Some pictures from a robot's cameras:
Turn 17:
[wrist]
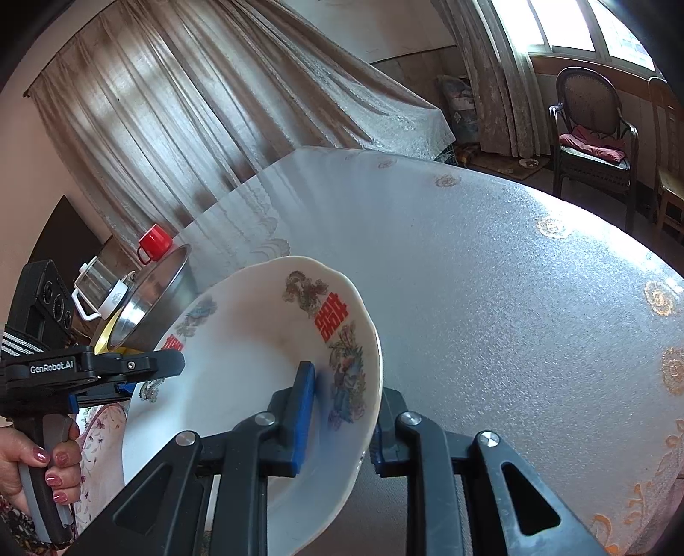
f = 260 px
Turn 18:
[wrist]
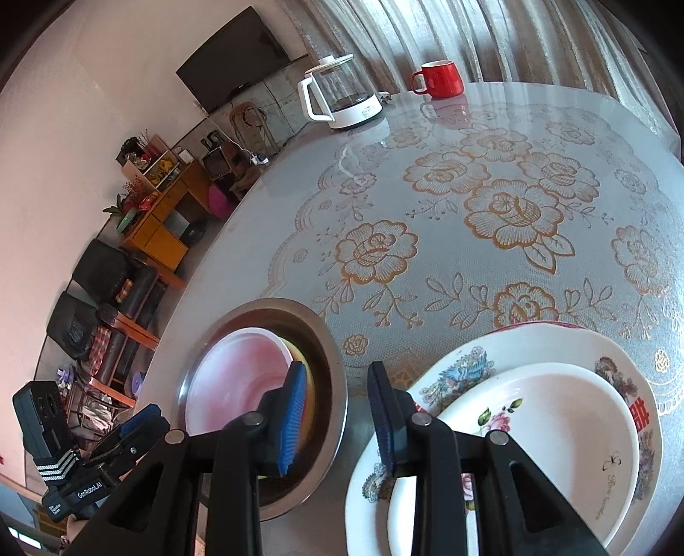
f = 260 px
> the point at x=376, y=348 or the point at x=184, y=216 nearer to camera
The point at x=376, y=348.
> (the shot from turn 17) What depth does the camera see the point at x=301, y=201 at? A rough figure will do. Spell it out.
Three hundred sixty-five millimetres.
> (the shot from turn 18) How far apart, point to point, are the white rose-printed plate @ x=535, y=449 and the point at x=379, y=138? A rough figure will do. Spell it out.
Four hundred eighty-six millimetres.
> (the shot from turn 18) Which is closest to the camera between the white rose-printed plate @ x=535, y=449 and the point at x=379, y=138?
The white rose-printed plate @ x=535, y=449.
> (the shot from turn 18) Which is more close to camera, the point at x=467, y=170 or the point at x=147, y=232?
The point at x=467, y=170.
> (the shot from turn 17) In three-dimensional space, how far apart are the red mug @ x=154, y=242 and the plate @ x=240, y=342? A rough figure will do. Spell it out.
Six hundred fifty-two millimetres.
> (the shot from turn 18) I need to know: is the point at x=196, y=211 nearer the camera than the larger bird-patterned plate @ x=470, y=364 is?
Nope.
